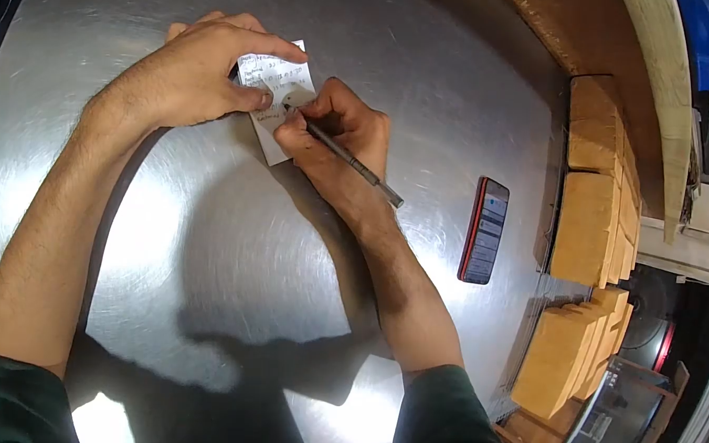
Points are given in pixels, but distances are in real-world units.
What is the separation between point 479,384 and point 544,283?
0.28 meters

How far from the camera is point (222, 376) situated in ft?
0.98

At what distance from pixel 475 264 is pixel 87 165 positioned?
496mm

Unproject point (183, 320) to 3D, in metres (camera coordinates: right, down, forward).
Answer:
(-0.161, 0.098, 0.271)

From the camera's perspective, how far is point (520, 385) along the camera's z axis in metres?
0.64

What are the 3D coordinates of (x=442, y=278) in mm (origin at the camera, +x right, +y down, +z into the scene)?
(129, 81, 454)

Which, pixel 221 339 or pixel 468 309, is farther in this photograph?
pixel 468 309

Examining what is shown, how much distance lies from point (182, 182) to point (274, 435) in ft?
1.07

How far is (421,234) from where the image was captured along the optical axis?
417 millimetres

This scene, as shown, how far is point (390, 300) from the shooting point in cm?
34.0

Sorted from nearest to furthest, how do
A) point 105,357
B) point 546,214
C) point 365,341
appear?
1. point 105,357
2. point 365,341
3. point 546,214

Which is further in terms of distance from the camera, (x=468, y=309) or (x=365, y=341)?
(x=468, y=309)

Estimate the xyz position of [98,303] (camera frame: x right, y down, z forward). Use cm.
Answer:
(-22.9, 7.7, 22.0)

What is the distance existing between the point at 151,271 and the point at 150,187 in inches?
3.05

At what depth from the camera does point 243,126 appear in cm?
28.3

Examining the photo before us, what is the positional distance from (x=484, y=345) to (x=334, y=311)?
1.169ft

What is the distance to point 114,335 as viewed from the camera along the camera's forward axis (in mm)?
230

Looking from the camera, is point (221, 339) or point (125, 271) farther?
point (221, 339)

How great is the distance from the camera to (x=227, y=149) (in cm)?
27.7

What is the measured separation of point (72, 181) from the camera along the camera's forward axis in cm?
14.1

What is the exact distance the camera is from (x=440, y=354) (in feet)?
1.16

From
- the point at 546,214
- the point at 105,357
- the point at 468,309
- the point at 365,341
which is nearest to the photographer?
the point at 105,357

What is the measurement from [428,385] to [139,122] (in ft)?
1.25
